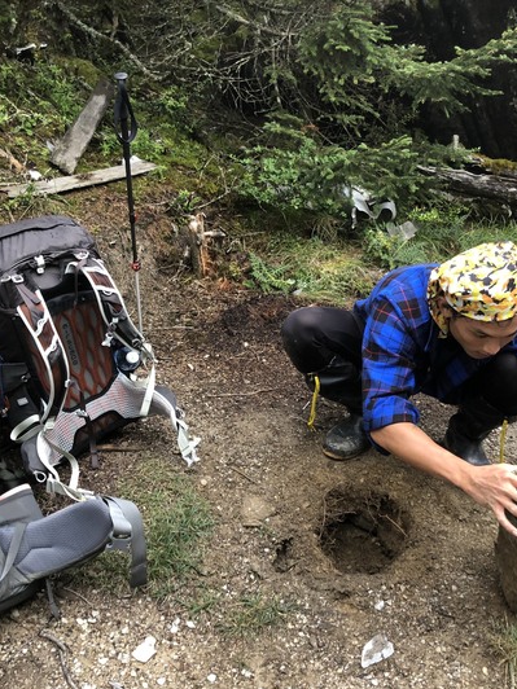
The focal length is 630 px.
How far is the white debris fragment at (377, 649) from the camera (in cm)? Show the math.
Opposite edges: (360, 662), (394, 646)
Real size ~ 14.0 cm
Size in pixels = sqrt((394 - 360)**2 + (662 - 646)**2) = 38 px
Distance = focal length * real size / size in pixels = 630 * 14.0 / 38 = 232.1 cm
